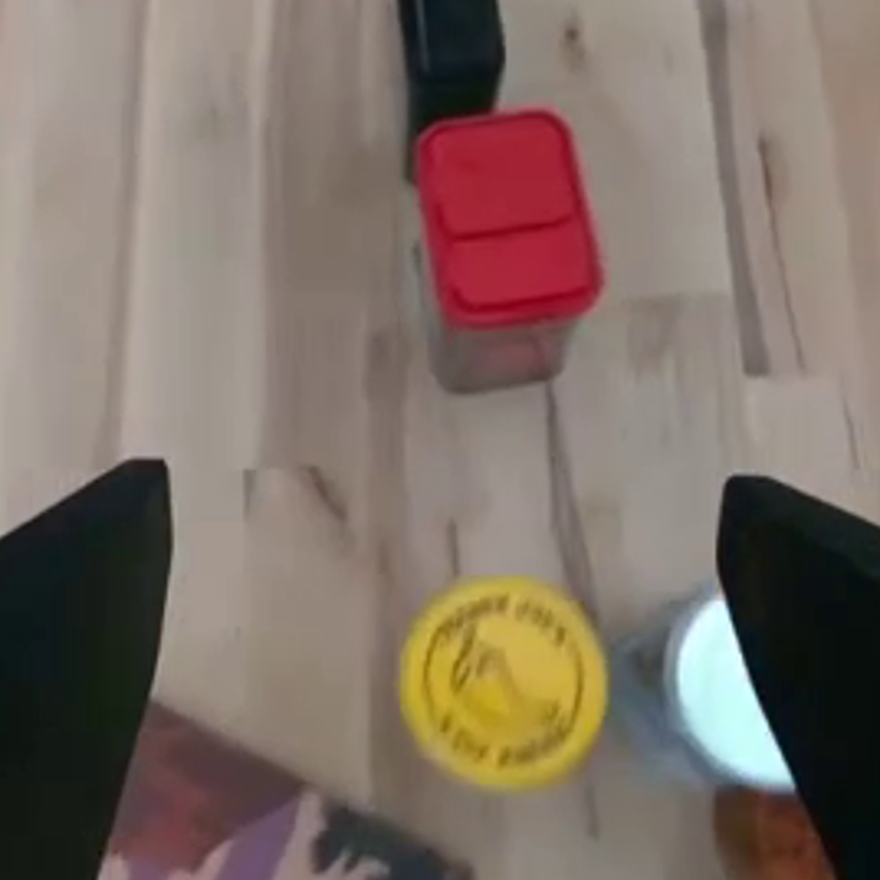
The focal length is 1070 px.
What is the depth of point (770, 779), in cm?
23.8
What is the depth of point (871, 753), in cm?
8.1
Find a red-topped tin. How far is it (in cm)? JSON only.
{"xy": [513, 261], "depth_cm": 30.7}
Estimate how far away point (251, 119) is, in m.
0.418
